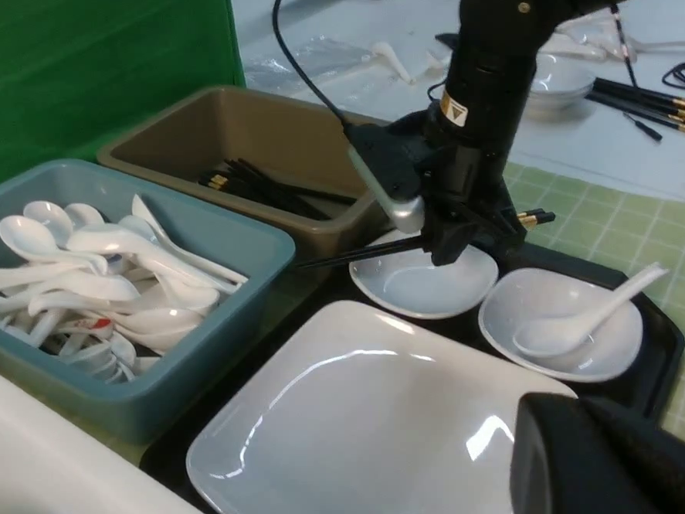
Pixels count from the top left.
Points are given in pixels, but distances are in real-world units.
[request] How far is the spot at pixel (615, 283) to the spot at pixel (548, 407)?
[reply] around 622 mm
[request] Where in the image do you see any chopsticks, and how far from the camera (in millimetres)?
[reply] (354, 253), 657 mm
